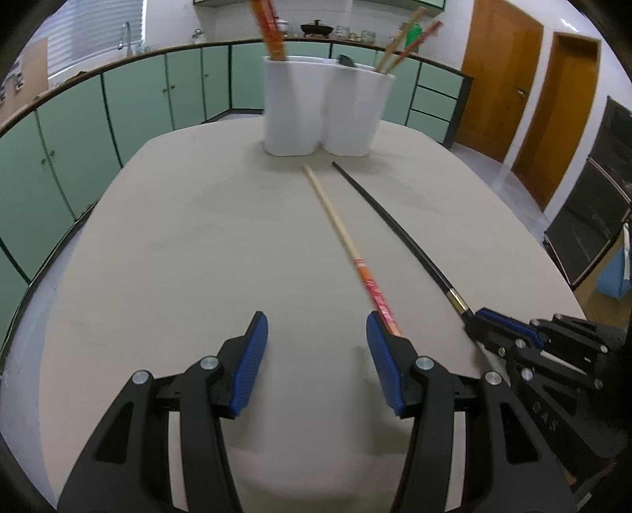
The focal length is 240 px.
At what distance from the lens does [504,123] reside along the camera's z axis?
5.622 feet

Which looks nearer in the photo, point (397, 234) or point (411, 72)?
point (397, 234)

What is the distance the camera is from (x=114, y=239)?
162mm

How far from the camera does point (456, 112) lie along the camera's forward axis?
4.840 ft

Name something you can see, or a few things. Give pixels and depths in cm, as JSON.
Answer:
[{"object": "holder", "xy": [324, 111], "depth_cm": 23.5}, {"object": "black chopstick", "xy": [412, 245], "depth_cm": 18.5}, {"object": "beige table", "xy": [177, 244], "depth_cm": 16.6}]

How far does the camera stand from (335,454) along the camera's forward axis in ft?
0.29

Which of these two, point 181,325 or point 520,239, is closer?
point 181,325

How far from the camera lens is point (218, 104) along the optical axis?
167.4cm

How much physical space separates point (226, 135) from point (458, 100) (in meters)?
1.99

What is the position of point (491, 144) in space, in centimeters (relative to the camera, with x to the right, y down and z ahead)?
(192.6, -127.3, 195.7)

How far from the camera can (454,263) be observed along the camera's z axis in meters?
0.18

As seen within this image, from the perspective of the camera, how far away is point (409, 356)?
0.08 meters

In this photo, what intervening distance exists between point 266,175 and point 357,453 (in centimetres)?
24.4

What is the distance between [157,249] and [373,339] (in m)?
0.17

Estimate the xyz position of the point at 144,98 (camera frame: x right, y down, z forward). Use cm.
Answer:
(-100.5, -93.8, 90.4)

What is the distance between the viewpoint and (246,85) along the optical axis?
1.70 m

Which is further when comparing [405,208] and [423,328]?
[405,208]

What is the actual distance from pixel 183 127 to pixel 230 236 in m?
1.75
